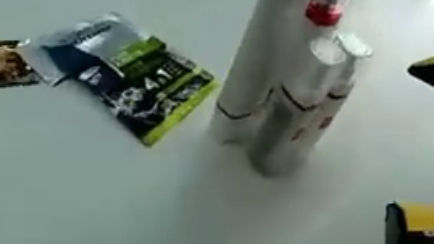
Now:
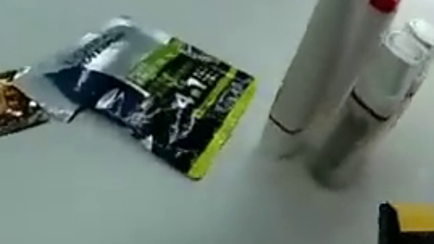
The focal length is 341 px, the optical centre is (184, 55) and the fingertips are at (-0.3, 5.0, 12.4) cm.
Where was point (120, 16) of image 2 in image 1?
[111, 13]
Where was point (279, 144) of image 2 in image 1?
[224, 129]
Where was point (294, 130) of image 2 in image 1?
[235, 116]
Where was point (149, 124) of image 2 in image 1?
[120, 99]
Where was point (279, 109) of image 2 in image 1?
[224, 96]
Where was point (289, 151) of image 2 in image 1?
[232, 136]
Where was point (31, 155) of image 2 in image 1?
[20, 106]
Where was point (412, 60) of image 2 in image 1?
[330, 62]
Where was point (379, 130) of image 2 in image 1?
[307, 122]
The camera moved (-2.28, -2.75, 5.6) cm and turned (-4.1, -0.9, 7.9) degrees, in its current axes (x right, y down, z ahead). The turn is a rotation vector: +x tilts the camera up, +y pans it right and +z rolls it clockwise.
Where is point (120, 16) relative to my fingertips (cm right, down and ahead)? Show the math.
Match in image 1: (111, 13)
Lens distortion: small
Without the rotation = (111, 13) rotated by (4.1, 0.9, -7.9) degrees = (109, -2)
Parallax in y = -2 - 16 = -18 px
Pixels from centre = -2 - 55 = -57 px
Depth = (focal length × move down - pixels from centre × move ahead) / parallax = (341 × (-2.75) - (-57) × 5.6) / (-18) = (-937.75 - (-319.2)) / (-18) = -618.55 / (-18) = 34.4 cm
Right of the camera = (x - centre x) × depth / focal length = (120 - 184) × 34.4 / 341 = -6.5 cm
Down from the camera = (y - centre y) × depth / focal length = (16 - 55) × 34.4 / 341 = -3.9 cm
From the fingertips = (right, down, depth) - fingertips = (-6.5, -3.9, 34.4) - (-0.3, 5.0, 12.4) = (-6.2, -8.9, 22.0) cm
Between the fingers? no
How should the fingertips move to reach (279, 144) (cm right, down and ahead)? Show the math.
Match in image 1: (224, 129)
Lens distortion: too large to triangulate
Depth by eye ≈ 23.0 cm
Right of the camera ≈ 6.8 cm
Down from the camera ≈ 6.3 cm
From the fingertips = (right, down, depth) - fingertips = (6.8, 6.3, 23.0) - (-0.3, 5.0, 12.4) = (7.1, 1.3, 10.6) cm
Between the fingers? no
